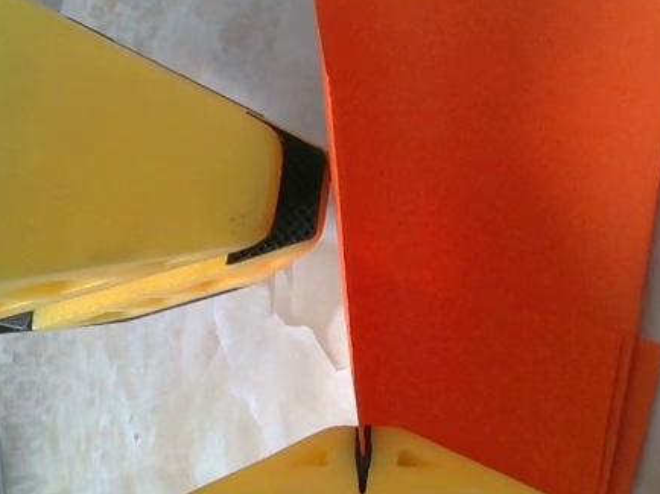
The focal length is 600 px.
Left or right of the claw is the paper located at <499, 152>?
right
How much distance separates the camera from the paper located at <499, 152> (centimetres)? No need to be exact. Leave out the unit.
11
Is the paper located at <499, 152> higher or lower than the gripper's aim point in the wrist camera, and by what distance (centimetres)? No need to be exact. Leave out the unit. Count up as positive.
+4
